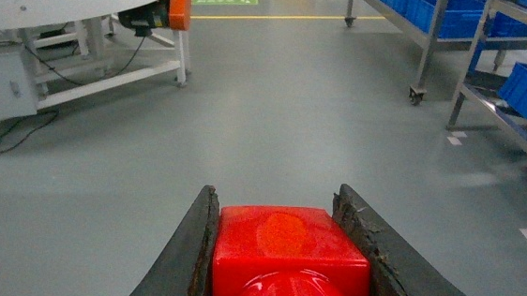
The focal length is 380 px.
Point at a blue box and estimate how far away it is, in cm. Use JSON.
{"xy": [517, 90], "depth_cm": 165.1}
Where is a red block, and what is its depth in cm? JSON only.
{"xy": [292, 276], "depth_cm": 7.2}
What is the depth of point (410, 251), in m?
0.07
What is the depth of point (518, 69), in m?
1.65
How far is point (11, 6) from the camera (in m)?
1.49
